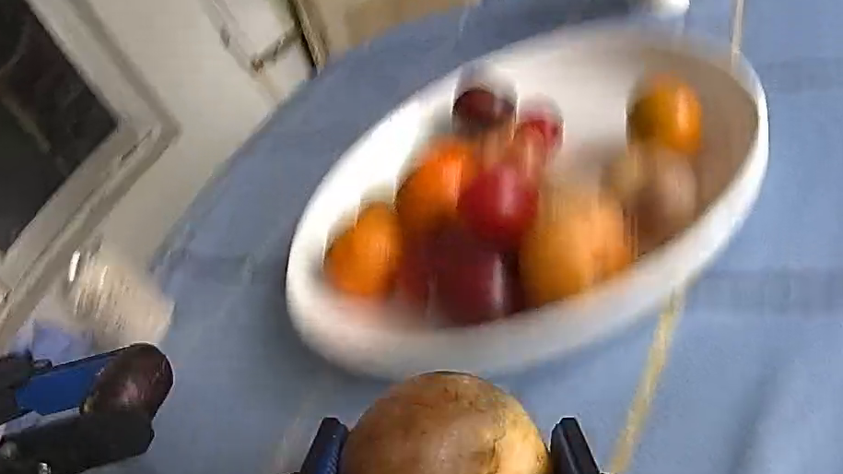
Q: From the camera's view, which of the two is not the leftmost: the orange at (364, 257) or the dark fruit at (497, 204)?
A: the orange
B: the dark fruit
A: B
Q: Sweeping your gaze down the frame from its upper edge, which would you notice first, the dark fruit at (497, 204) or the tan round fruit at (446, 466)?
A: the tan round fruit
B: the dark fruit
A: B
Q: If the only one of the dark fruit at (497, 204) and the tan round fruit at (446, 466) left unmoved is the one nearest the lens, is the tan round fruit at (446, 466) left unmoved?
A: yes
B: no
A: A
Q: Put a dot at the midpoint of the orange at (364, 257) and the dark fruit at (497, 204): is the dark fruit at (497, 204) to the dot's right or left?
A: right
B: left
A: A
